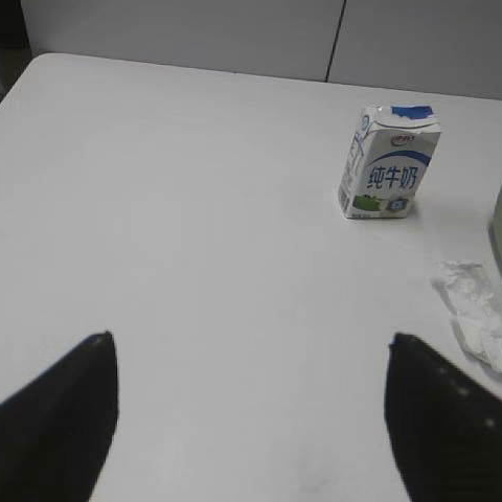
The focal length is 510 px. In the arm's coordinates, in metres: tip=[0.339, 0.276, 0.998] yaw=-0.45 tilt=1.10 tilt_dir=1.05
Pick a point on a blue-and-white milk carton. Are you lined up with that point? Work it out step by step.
Blue-and-white milk carton: at (387, 163)
Spot straight below the gripper: below the image
Offset right in the image ≈ 0.154 m
Offset up in the image ≈ 0.311 m
Image right, in the arm's axes = (cos(yaw), sin(yaw)) = (cos(-0.45), sin(-0.45)) = (0.900, -0.435)
Image up, in the arm's axes = (-sin(yaw), cos(yaw)) = (0.435, 0.900)
Move = offset right · image right + offset up · image up = 0.154 · (0.900, -0.435) + 0.311 · (0.435, 0.900) = (0.274, 0.213) m
Goal = tip + move = (0.339, 0.276) + (0.274, 0.213) = (0.613, 0.489) m
Distance to move = √(0.274² + 0.213²) = 0.347 m
Lined up (within 0.02 m)? 0.347 ≥ 0.02, so no
